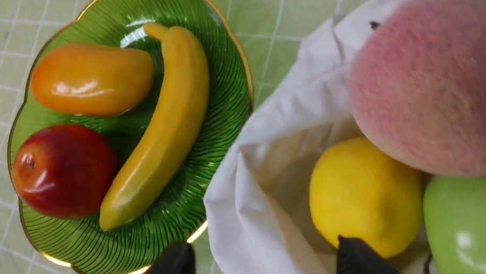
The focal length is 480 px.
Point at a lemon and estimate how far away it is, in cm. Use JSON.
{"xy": [366, 195], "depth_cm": 24.0}
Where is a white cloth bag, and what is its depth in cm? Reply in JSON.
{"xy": [274, 256], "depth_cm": 25.1}
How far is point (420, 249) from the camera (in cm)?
26.8
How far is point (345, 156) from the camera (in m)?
0.256
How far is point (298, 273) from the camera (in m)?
0.244
